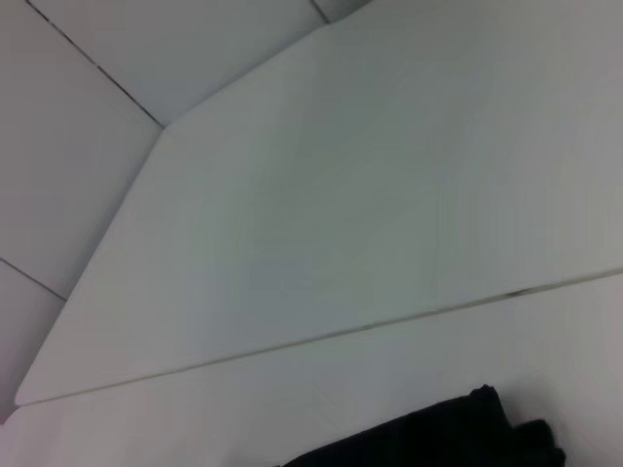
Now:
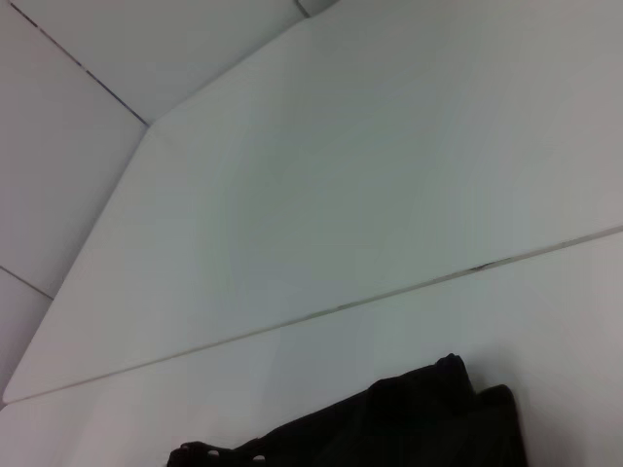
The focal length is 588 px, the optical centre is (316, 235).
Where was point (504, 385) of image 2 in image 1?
[542, 421]
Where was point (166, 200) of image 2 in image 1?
[182, 205]
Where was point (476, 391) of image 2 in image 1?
[512, 425]
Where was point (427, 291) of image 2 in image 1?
[457, 314]
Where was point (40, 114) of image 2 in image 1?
[56, 114]
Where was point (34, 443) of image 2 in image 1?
[46, 449]
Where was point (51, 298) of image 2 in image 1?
[64, 299]
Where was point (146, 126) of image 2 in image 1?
[161, 128]
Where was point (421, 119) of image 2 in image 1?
[448, 133]
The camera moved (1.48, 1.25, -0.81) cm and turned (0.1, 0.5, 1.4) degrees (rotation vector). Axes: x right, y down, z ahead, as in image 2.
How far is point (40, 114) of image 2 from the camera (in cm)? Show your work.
Same point in image 1: (56, 114)
Lens distortion: small
With the camera's turn undone = (56, 114) rotated by (-0.1, -0.5, -1.4) degrees = (47, 121)
Parallax in x = 47 − 40 = 7 px, too small to triangulate
Depth by eye ≈ 97.1 cm
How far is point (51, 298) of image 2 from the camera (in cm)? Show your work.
Same point in image 1: (64, 299)
Lens distortion: small
With the camera's turn undone = (64, 299) rotated by (-0.1, -0.5, -1.4) degrees = (60, 307)
Parallax in x = 60 − 51 = 9 px, too small to triangulate
Depth by eye ≈ 92.5 cm
